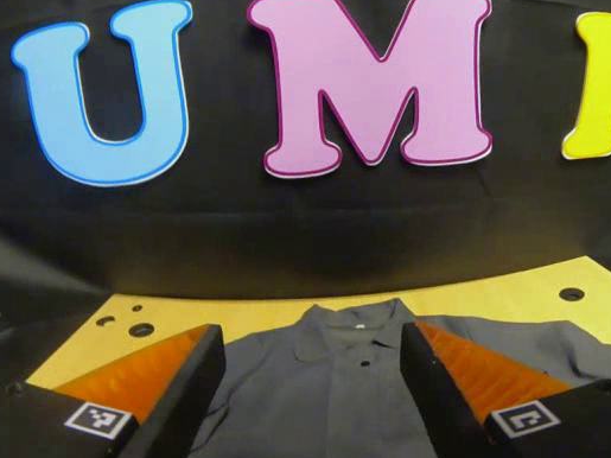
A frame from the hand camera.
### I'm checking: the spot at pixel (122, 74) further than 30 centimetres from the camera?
yes

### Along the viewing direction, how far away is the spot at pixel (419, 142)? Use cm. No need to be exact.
54 centimetres

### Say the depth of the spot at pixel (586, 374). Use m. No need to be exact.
0.40 metres

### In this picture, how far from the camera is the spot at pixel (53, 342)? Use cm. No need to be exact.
74 centimetres

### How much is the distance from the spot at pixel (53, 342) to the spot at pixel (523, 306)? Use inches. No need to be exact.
40 inches

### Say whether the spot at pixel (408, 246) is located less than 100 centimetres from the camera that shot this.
yes

